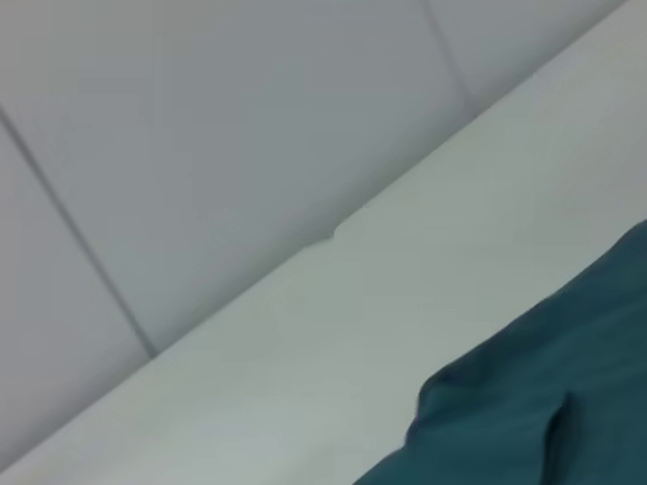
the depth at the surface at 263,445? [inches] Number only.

25.9

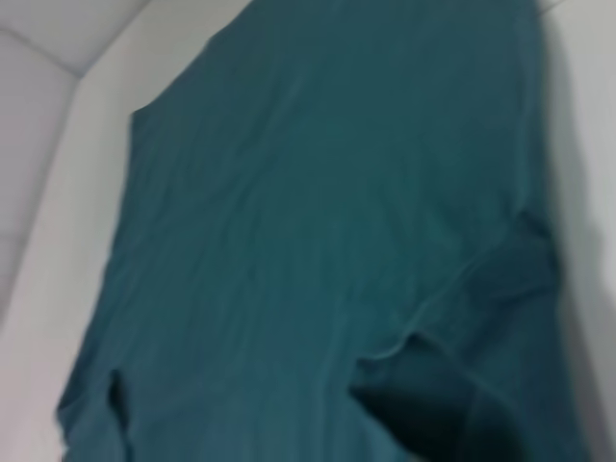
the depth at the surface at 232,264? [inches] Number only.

18.4

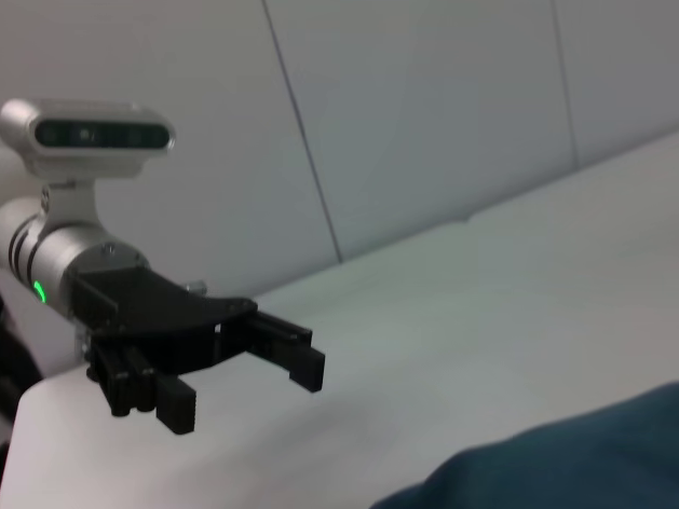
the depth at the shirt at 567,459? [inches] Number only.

16.4

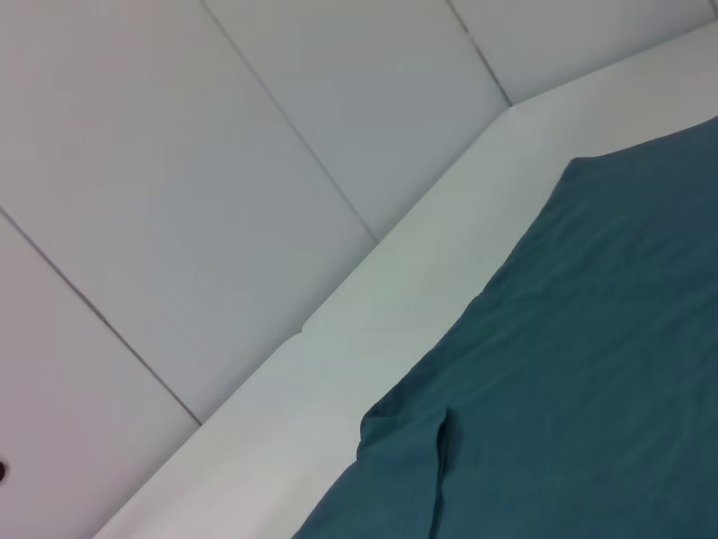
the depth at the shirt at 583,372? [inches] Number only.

18.9

